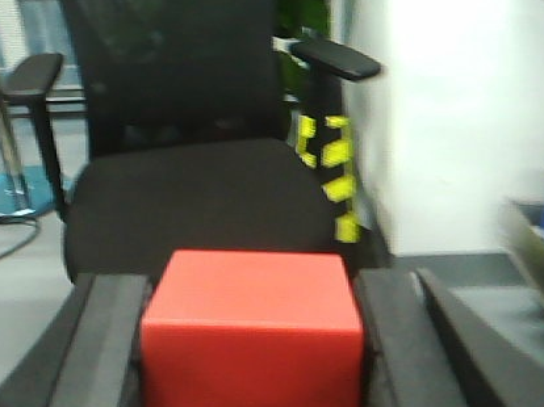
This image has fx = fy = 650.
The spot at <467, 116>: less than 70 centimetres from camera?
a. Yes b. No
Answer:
b
